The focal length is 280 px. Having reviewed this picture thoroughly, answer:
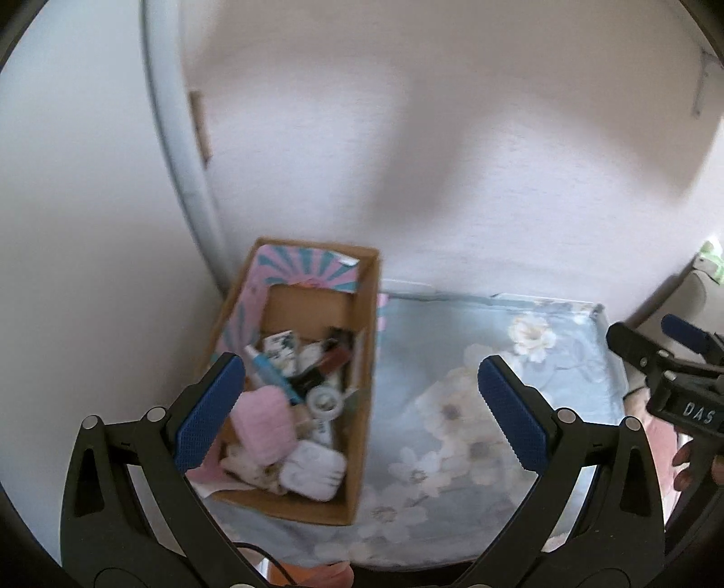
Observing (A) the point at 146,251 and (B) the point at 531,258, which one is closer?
(A) the point at 146,251

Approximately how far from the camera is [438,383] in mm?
374

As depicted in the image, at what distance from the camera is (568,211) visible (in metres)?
0.263

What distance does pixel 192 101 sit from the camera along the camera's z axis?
19.9 centimetres

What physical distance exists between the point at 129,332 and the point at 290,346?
20.8 cm

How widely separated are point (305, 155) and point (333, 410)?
0.281 meters

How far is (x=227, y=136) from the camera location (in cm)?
23.7

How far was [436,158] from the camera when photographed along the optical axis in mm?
249

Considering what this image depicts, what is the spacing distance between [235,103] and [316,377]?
31.5 centimetres

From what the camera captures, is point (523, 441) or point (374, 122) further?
point (374, 122)

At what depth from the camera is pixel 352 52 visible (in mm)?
173

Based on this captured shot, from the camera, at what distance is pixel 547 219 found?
28.0 cm

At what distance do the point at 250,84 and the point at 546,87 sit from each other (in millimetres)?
272

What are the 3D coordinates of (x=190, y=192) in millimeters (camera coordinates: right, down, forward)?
(-212, -115, 285)

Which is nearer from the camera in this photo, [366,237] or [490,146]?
[490,146]

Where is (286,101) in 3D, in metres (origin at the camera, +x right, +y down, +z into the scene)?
(-0.069, -0.169, 0.211)

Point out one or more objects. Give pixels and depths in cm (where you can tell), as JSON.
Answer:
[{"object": "dark lipstick-like tube", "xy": [327, 362], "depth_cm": 33.0}, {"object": "blue-capped tube", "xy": [271, 372], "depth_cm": 31.6}, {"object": "white moulded case", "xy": [314, 468], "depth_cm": 24.4}, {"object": "counter", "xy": [565, 362], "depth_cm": 38.7}, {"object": "white wall", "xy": [452, 135], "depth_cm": 22.7}, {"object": "cardboard box", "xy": [366, 362]}]

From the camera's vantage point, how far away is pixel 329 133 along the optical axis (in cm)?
23.8
